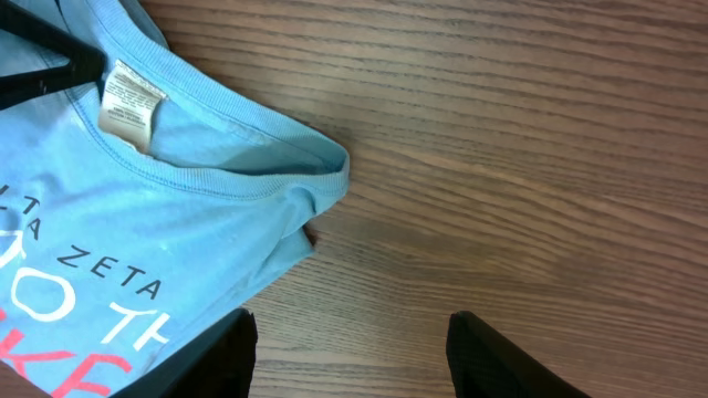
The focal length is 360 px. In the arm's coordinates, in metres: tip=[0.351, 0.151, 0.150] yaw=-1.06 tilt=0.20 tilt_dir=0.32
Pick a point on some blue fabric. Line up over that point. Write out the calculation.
Blue fabric: at (153, 237)
Spot straight below the gripper: (343, 198)
Gap right in the image: about -0.130 m
Gap up in the image: about -0.027 m
Image right, in the arm's axes = (cos(yaw), sin(yaw)) = (cos(-1.06), sin(-1.06)) = (0.489, -0.872)
Image up, in the arm's axes = (-sin(yaw), cos(yaw)) = (0.872, 0.489)
Move = gap right * image right + gap up * image up = -0.130 * (0.489, -0.872) + (-0.027) * (0.872, 0.489) = (-0.087, 0.100) m
Goal = tip + move = (0.351, 0.151) + (-0.087, 0.100) = (0.264, 0.251) m
Length of the move = sqrt((-0.087)^2 + 0.100^2) = 0.133 m
Already lined up (within 0.02 m)? 0.133 >= 0.02, so no
